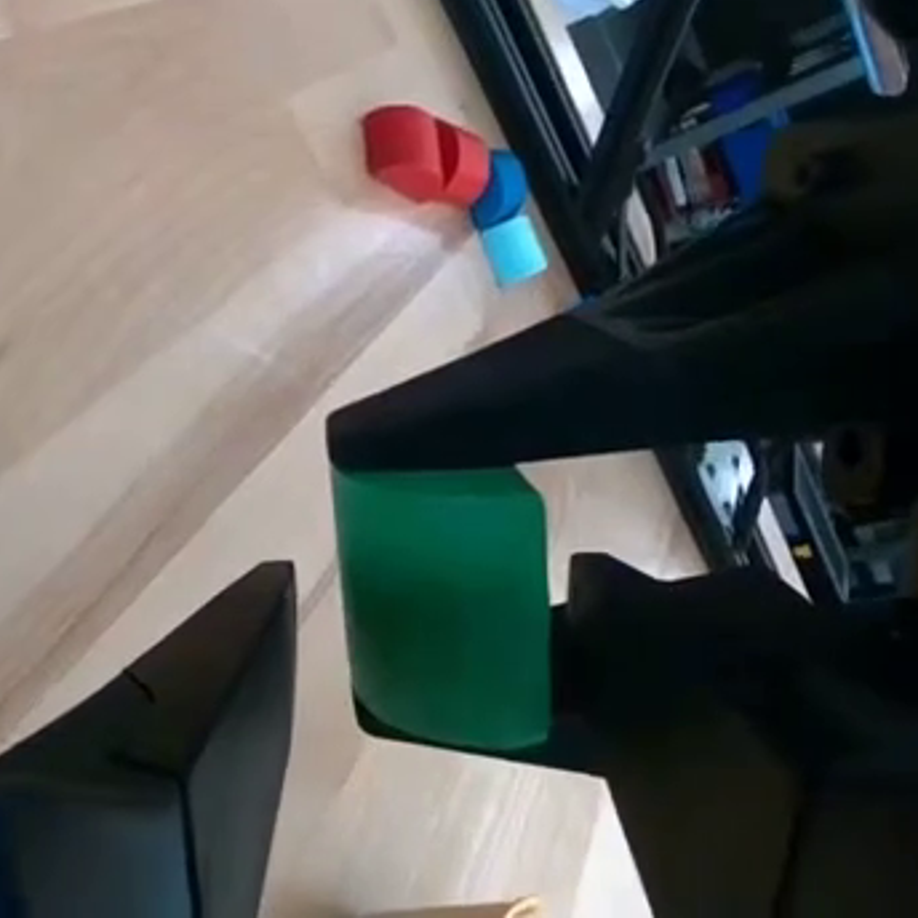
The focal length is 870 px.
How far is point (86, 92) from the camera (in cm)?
24.8
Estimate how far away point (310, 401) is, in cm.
29.6
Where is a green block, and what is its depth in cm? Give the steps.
Position in the image: (444, 532)
Opposite edges: (440, 474), (445, 743)
Apparent span = sqrt((445 - 440)^2 + (743 - 474)^2) = 269 px
Real span ≈ 3.3 cm
Depth = focal length * real span / apparent span = 870 * 3.3 / 269 = 10.7 cm
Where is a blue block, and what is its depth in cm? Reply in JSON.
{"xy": [503, 198], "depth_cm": 41.3}
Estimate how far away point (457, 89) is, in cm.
44.2
